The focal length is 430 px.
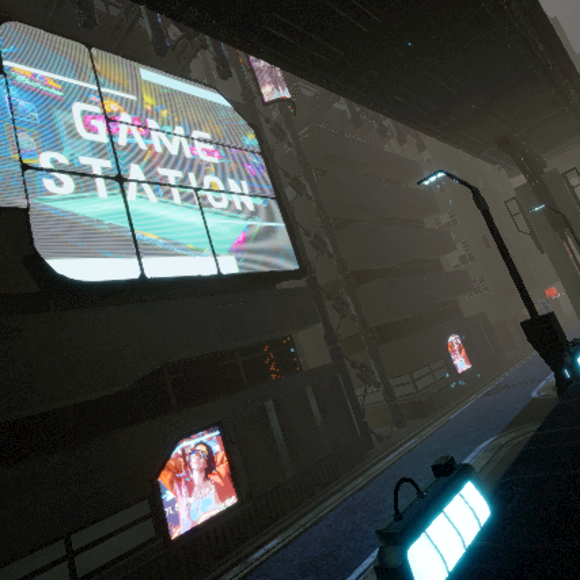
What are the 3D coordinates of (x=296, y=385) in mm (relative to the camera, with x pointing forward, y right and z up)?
(14603, 227, -3090)

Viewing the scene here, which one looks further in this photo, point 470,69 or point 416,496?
point 470,69

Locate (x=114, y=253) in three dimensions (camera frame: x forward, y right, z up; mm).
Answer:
(11338, -4571, 984)

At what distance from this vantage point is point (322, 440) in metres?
14.4

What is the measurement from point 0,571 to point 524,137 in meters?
25.5

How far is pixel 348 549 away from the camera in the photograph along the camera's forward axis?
355 inches

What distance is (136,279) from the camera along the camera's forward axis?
1140cm

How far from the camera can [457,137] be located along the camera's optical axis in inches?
751

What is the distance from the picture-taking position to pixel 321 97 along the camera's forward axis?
24.1 metres

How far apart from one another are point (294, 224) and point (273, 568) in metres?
12.6

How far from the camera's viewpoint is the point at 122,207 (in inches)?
472

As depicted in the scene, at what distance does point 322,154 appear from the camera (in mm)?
22092

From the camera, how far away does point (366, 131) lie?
28.2 m

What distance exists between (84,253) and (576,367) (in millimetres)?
10567

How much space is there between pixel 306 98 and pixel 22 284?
19548 millimetres

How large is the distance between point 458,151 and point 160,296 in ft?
101

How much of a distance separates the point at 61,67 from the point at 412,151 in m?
31.8

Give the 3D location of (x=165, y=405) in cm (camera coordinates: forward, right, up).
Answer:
(1265, -355, -324)

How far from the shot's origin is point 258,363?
15.6m

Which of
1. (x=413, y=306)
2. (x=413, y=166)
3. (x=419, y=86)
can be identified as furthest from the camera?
(x=413, y=166)

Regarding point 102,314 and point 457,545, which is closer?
point 457,545

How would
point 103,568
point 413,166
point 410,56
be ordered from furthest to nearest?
point 413,166 → point 410,56 → point 103,568

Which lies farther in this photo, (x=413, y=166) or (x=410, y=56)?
(x=413, y=166)
